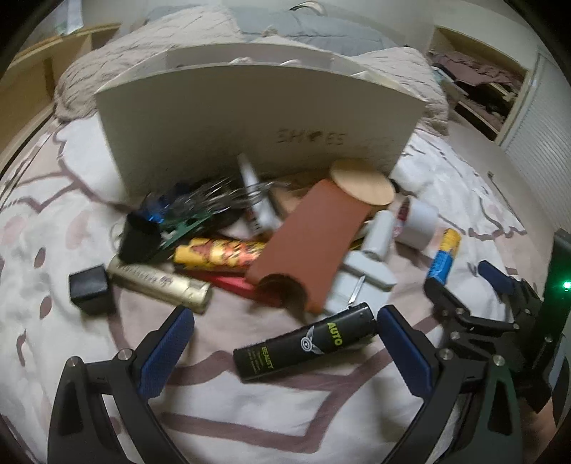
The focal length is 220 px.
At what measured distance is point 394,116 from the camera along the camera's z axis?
0.545 feet

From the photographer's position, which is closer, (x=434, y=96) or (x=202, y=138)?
(x=202, y=138)

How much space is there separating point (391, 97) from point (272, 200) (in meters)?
0.148

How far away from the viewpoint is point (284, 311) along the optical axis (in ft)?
0.430

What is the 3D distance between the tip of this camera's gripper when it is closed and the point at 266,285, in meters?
0.014

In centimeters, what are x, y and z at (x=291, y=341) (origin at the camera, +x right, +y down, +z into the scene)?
(0.4, 4.9, 10.4)

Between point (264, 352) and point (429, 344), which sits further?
point (264, 352)

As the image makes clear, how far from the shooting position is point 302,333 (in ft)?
0.346

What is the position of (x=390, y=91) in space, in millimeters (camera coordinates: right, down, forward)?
(95, -137, 142)

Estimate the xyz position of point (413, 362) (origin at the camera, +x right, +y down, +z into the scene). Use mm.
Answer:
(52, 47, 68)

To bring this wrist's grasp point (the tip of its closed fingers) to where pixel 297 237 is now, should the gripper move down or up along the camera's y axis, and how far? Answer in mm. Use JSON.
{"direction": "up", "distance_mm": 39}

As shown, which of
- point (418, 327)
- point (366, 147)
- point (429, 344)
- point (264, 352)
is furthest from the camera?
point (366, 147)

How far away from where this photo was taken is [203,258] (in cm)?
12.8

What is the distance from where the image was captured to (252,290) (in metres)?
0.130

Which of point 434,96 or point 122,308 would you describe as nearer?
point 122,308

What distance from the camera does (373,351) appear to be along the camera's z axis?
0.120 m

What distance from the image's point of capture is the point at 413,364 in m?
0.067

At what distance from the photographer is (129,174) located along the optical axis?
0.158 meters

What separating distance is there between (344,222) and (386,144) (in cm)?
12.6

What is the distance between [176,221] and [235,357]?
0.101 metres

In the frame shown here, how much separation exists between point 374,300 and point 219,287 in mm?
100

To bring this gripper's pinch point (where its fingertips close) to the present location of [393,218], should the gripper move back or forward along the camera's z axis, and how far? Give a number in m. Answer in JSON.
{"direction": "forward", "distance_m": 0.026}

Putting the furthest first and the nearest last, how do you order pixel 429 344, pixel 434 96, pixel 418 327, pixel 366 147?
pixel 434 96, pixel 366 147, pixel 418 327, pixel 429 344

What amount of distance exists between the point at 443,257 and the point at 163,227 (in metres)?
0.238

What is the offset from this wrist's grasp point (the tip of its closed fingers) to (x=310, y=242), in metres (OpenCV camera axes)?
(0.016, -0.036, 0.002)

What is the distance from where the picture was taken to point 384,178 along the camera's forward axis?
0.197m

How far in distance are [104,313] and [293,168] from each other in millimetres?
200
